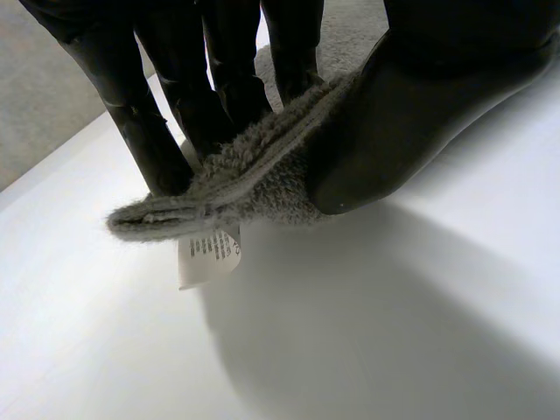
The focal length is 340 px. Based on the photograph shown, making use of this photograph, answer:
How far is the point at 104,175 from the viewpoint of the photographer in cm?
42.6

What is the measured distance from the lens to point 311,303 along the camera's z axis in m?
0.184

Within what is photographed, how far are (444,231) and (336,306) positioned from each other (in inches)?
2.71

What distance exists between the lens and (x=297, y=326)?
0.179 m

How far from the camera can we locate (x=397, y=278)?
0.567ft

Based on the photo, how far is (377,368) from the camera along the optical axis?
151 millimetres

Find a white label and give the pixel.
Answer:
(206, 256)

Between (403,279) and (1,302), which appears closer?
(403,279)

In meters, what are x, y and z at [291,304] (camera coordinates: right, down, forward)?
(0.006, 0.051, 0.189)

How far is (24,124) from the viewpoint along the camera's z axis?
0.567 metres

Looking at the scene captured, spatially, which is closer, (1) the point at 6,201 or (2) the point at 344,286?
(2) the point at 344,286

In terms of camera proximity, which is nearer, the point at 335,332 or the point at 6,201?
the point at 335,332

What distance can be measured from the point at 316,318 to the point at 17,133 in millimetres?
629

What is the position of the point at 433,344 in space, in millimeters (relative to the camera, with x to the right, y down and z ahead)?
(66, 57, 148)

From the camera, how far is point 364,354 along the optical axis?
0.157 meters

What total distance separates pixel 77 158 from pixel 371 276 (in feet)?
1.641

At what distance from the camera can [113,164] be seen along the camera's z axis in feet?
1.424

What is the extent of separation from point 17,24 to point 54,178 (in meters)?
0.248
